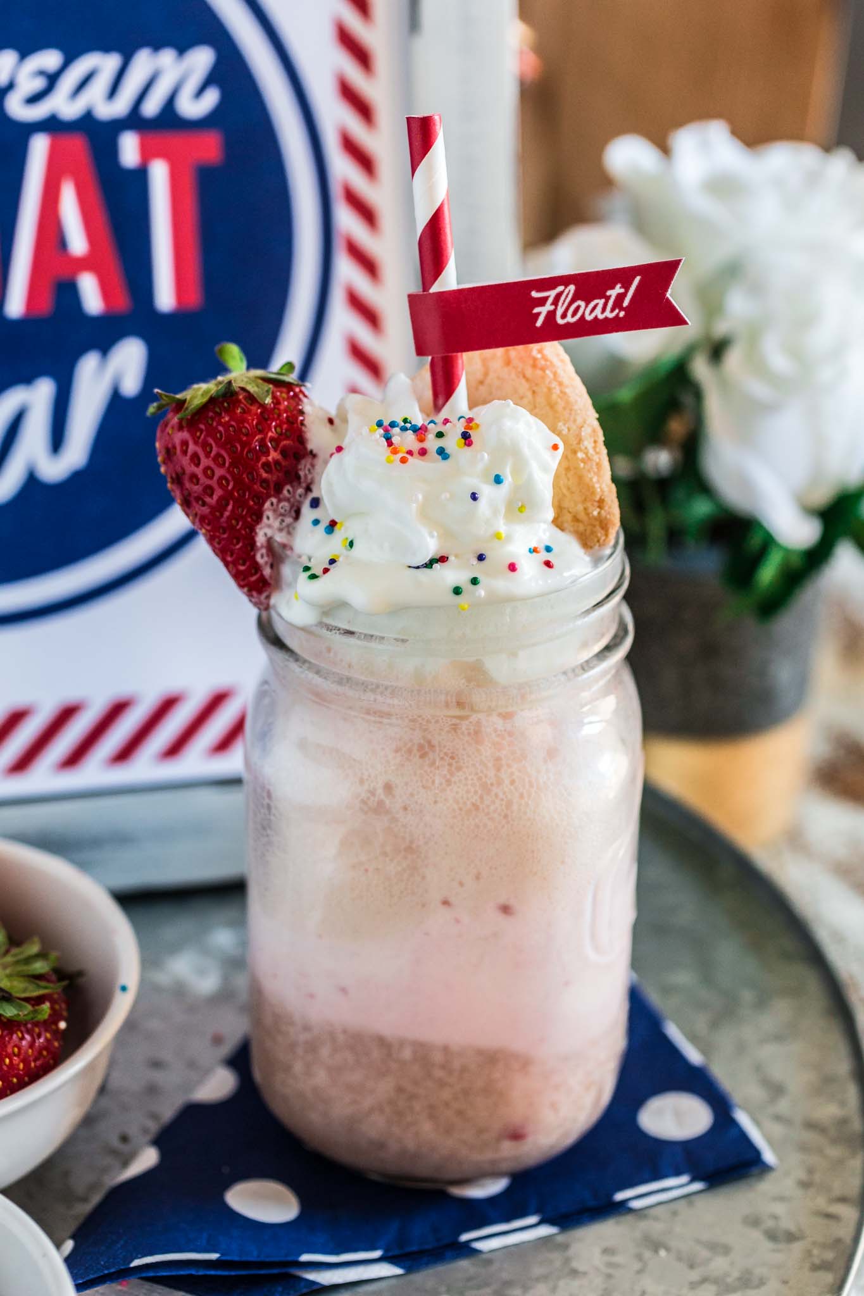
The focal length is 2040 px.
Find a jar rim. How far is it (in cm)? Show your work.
Location: (470, 641)
Opposite edges: (273, 657), (628, 621)
Size in pixels = sqrt((628 - 273)**2 + (657 - 621)**2) = 357 px
True size ~ 7.3 cm
Distance = focal length * true size / size in pixels = 2040 * 7.3 / 357 = 41.7 cm
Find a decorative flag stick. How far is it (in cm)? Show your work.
Location: (435, 248)
Opposite edges: (423, 118), (454, 416)
Size in pixels = sqrt((454 - 423)**2 + (416 - 118)**2) = 300 px
True size ~ 6.1 cm
Distance = focal length * true size / size in pixels = 2040 * 6.1 / 300 = 41.5 cm
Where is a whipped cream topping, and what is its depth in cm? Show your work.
Location: (428, 512)
Opposite edges: (295, 541), (549, 486)
Size in pixels = sqrt((549 - 295)**2 + (541 - 486)**2) = 260 px
True size ~ 5.2 cm
Distance = focal length * true size / size in pixels = 2040 * 5.2 / 260 = 40.8 cm
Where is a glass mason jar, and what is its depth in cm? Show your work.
Location: (443, 879)
Opposite edges: (417, 1174), (475, 609)
Size in pixels = sqrt((475 - 417)**2 + (1174 - 609)**2) = 568 px
True size ~ 12.2 cm
Distance = focal length * true size / size in pixels = 2040 * 12.2 / 568 = 43.8 cm
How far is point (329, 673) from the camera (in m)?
0.429
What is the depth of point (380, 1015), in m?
0.440
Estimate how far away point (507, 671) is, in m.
0.420
